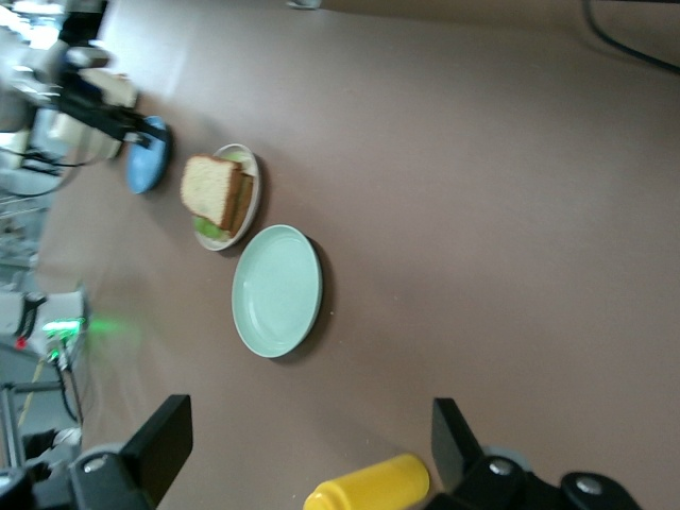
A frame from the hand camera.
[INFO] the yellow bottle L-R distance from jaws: right by 6 centimetres
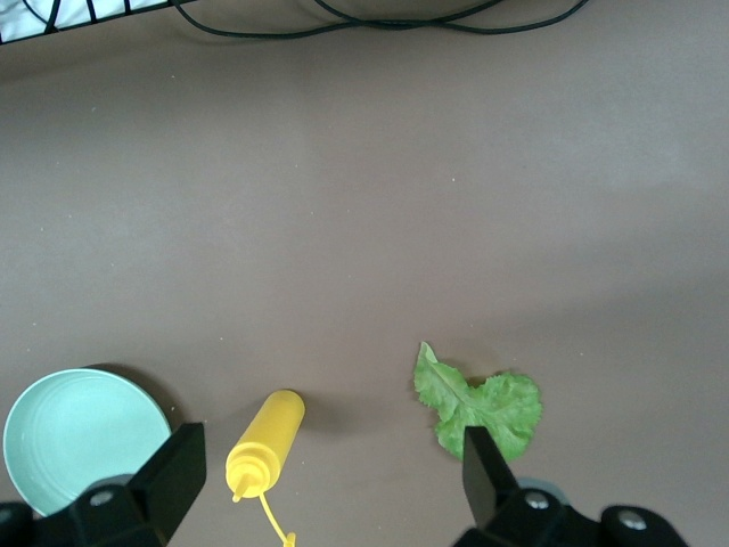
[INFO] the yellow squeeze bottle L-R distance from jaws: left by 8 centimetres
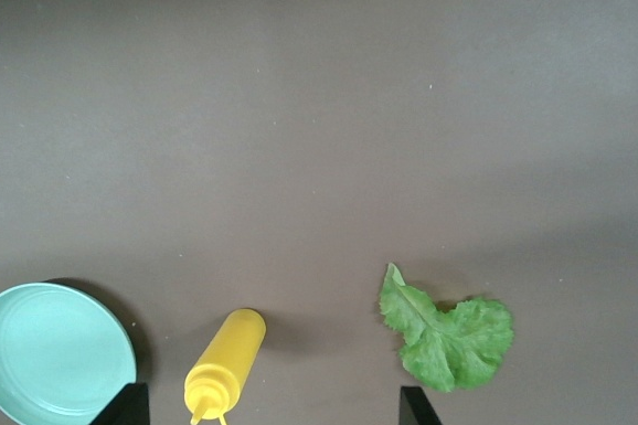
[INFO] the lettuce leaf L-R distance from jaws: right by 18 centimetres
